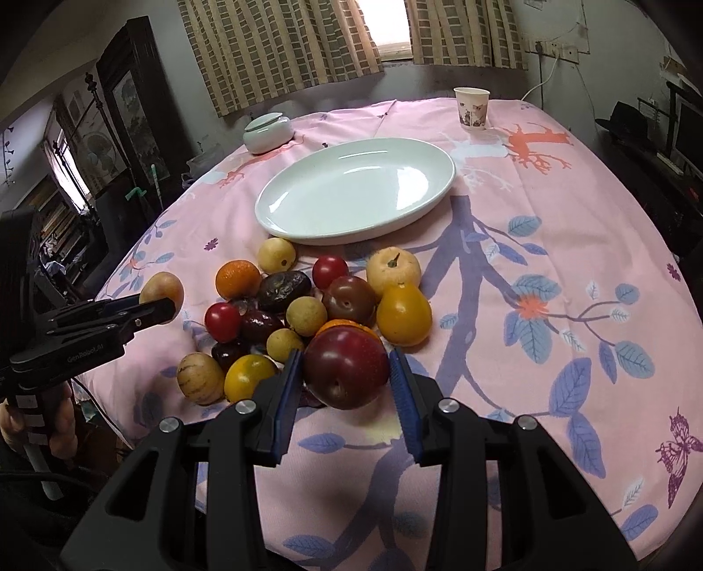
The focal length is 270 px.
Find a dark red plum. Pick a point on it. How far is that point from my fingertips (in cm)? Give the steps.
Where the fingertips would meet: at (350, 362), depth ≈ 12.9 cm
Dark red plum: at (346, 368), depth ≈ 10.8 cm
Forward = object depth − fingertip depth = 10.8 − 12.9 = -2.1 cm
Right of the fingertips ≈ -0.1 cm
Down from the fingertips ≈ -0.4 cm
Distance = √(forward² + right² + down²) = √((-2.1)² + (-0.1)² + (-0.4)²) = 2.1 cm
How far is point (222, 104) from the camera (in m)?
1.126
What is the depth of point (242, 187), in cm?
47.9
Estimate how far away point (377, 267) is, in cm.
21.0
